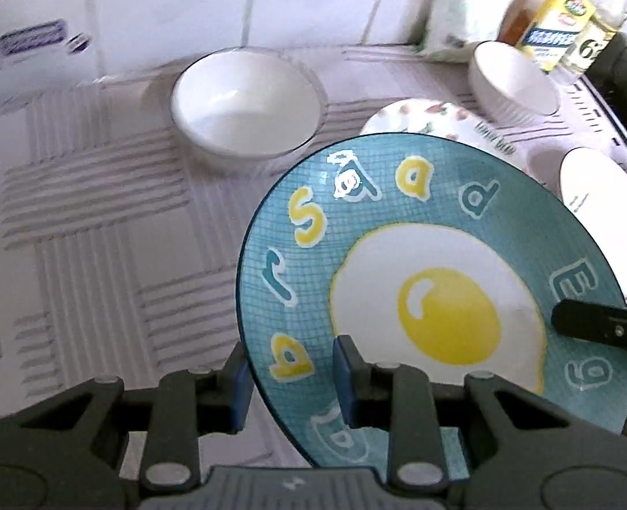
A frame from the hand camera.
1. am i right that the white bowl @ (249, 107) is further from camera than the point @ (85, 240)
Format: JSON
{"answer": true}
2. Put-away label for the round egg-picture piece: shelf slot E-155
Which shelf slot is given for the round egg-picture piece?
Slot E-155
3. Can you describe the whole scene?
A black gripper reaches in from the bottom of the view over a surface with a pale, striped pattern. A round teal piece with a fried egg picture and letters lies in front of it, with white bowls and a patterned dish behind. A tiled wall and some containers are visible at the top.
4. Give me the range from the camera to pixel (540, 495). Answer in meters. Format: JSON
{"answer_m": 0.05}
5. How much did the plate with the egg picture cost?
The photo can't show what the plate cost, so I can't tell.
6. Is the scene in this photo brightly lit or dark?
Brightly lit
7. Kindly provide the distance between the point @ (85, 240) and the white bowl @ (249, 107). Answer in meters. Format: JSON
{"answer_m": 0.18}
